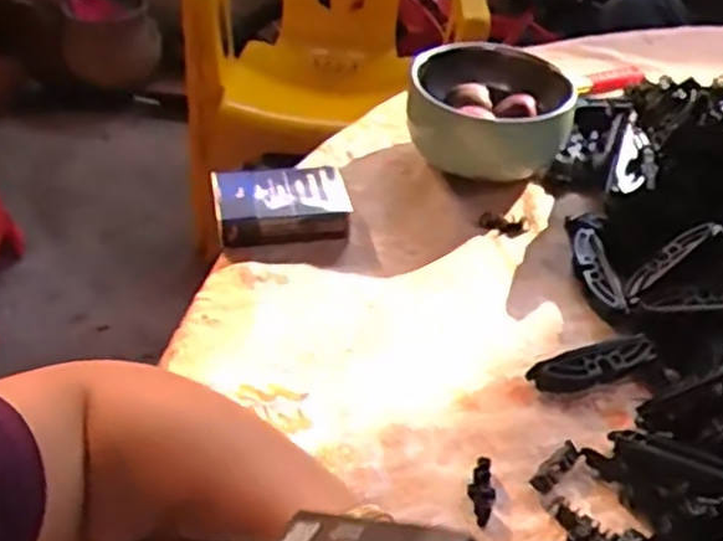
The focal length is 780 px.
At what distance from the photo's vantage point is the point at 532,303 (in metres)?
0.491

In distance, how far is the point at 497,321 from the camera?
1.563 feet

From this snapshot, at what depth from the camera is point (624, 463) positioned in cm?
39.5

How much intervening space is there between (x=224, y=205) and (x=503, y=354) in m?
0.203

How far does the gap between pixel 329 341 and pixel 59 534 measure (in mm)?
177

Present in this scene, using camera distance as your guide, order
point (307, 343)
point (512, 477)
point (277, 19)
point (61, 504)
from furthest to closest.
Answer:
point (277, 19)
point (307, 343)
point (512, 477)
point (61, 504)

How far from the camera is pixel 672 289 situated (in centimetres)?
46.6

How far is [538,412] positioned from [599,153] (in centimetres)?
24.6

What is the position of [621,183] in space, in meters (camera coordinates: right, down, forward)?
(0.167, -0.056, 0.497)

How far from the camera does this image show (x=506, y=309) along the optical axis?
484mm

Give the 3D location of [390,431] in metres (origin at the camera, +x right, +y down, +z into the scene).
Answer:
(0.015, 0.084, 0.407)

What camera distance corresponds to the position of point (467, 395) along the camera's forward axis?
431 mm

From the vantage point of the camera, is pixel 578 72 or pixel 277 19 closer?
pixel 578 72

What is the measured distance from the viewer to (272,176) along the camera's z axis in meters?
0.540

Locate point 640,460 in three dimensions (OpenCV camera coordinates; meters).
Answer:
(0.141, 0.097, 0.393)

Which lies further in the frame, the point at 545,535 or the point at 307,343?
the point at 307,343

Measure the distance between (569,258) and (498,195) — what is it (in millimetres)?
77

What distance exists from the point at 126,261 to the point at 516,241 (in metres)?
1.138

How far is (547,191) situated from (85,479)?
0.383 m

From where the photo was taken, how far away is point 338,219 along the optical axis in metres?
0.516

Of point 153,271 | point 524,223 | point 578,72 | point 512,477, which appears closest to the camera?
point 512,477

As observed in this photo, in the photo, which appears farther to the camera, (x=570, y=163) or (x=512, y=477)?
(x=570, y=163)

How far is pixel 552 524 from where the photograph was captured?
1.238 feet
